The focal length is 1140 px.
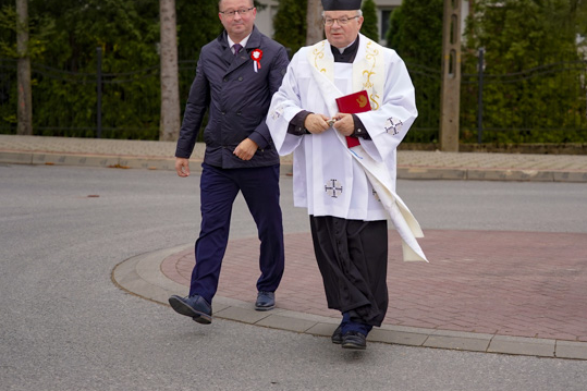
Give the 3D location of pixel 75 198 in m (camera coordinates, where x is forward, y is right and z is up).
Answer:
(11.84, -2.25, -0.03)

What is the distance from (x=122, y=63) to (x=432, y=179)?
7481 mm

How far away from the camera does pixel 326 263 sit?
5828 millimetres

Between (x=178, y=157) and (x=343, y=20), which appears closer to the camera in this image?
(x=343, y=20)

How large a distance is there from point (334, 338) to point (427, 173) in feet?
31.6

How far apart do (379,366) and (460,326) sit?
2.88ft

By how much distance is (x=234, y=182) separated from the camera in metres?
6.49

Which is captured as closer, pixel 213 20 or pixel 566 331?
pixel 566 331

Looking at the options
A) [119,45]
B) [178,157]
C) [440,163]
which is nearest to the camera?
[178,157]

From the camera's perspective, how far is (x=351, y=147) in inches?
228

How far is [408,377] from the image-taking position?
527 cm

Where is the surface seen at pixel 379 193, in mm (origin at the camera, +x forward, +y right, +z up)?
(5767, 437, 11)

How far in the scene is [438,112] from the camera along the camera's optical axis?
19468 millimetres

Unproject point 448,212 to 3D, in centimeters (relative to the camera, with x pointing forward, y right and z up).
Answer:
(1121, 153, -17)

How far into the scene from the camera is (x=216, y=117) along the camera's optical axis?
6442mm

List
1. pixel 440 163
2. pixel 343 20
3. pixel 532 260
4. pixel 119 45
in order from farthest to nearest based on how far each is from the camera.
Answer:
1. pixel 119 45
2. pixel 440 163
3. pixel 532 260
4. pixel 343 20

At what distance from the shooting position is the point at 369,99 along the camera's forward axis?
18.9 feet

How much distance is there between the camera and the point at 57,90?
20.0m

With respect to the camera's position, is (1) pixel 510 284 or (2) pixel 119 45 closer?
(1) pixel 510 284

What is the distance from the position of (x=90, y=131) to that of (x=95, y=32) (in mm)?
1843

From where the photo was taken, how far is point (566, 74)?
63.7 feet

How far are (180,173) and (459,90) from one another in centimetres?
1207

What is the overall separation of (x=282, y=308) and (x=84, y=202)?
17.4 feet
